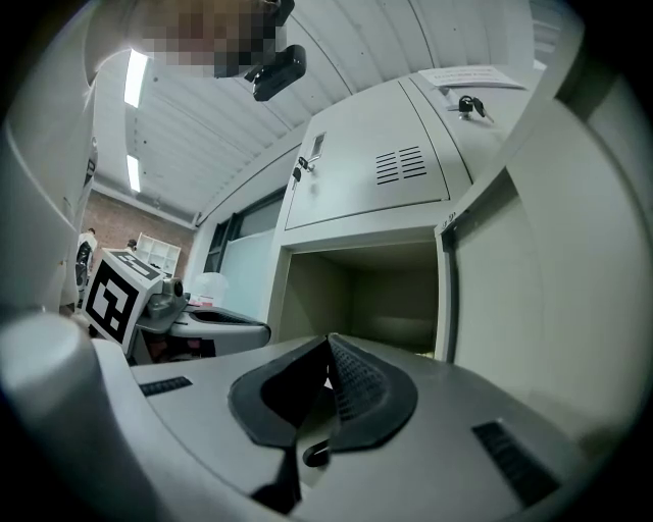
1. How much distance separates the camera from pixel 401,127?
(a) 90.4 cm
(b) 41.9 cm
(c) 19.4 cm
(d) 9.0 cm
c
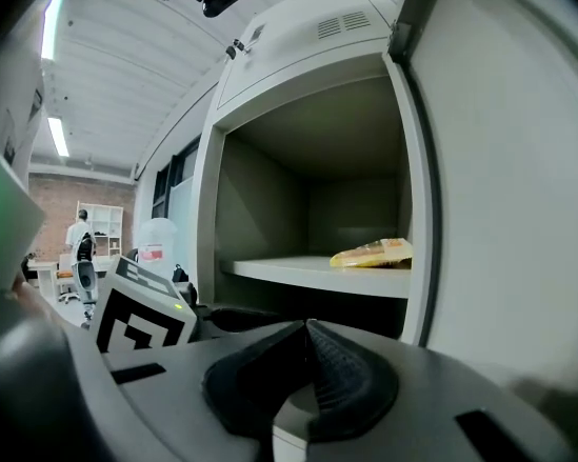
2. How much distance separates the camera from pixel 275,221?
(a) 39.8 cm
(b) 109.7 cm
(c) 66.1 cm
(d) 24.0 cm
a
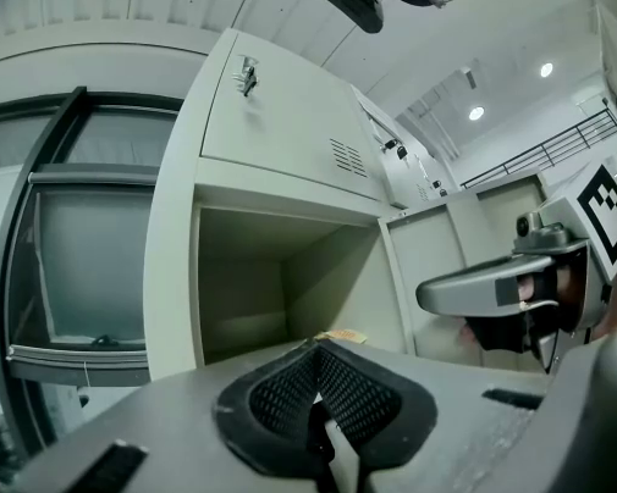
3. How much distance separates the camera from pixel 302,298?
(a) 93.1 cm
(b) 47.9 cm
b
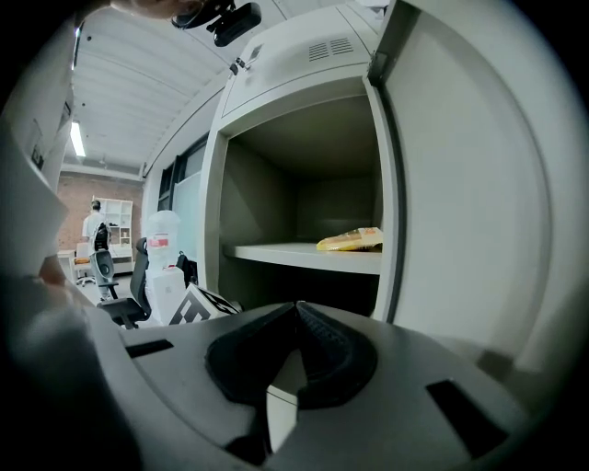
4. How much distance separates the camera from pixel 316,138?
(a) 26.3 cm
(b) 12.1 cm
a
